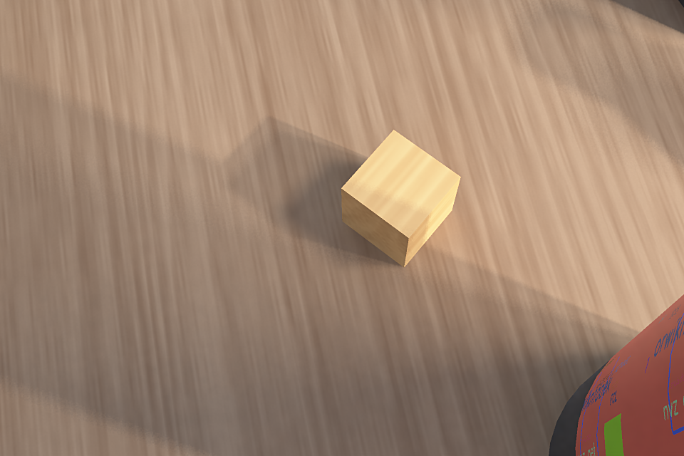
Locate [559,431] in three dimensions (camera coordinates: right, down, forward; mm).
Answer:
(71, 66, 284)

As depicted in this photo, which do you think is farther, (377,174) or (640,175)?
(640,175)

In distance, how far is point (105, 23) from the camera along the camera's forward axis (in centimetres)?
36.1

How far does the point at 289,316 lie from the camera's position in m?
0.312

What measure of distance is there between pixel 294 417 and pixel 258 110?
0.399 ft

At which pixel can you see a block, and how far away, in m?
(398, 197), 0.298 m

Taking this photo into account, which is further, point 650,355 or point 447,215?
point 447,215

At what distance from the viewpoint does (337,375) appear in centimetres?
30.4

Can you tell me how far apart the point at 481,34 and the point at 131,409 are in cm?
20.0

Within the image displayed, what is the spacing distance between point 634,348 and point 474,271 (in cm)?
9.9

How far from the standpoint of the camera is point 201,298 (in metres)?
0.315

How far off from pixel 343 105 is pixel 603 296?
0.402 feet

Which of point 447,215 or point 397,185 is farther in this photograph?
point 447,215

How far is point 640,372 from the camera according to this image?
204mm

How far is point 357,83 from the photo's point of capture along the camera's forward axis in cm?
34.9

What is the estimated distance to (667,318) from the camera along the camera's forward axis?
201 mm

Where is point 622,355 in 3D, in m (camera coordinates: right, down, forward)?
(0.076, 0.035, 0.237)

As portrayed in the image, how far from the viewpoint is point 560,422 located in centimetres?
29.0
